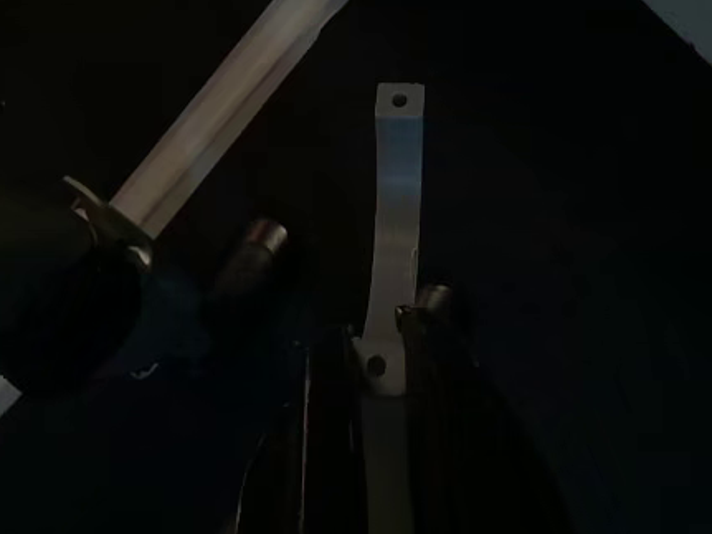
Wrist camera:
Q1. Estimate the true distance between pixel (217, 242) and pixel (691, 362). Measure in millimeters.
A1. Just about 422 mm.

Q2. Work out how far pixel (265, 7) is from the camera's viewpoint. Measure in millimeters.
A2. 609 mm.

Q3. From the camera's point of view, how much farther is pixel (251, 23) than pixel (405, 442)? Measure in millimeters.
A3. 527 mm, approximately.

